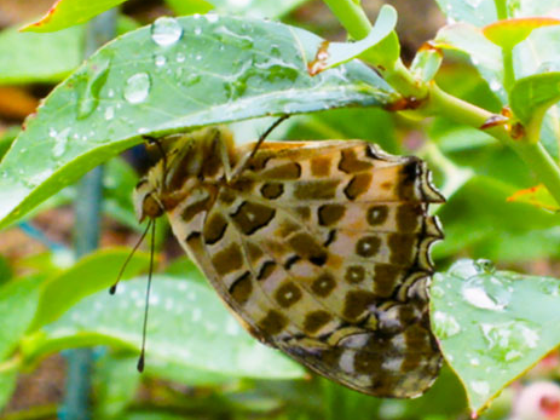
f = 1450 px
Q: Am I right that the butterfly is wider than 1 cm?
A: Yes.
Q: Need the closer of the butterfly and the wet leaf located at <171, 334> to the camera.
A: The butterfly.
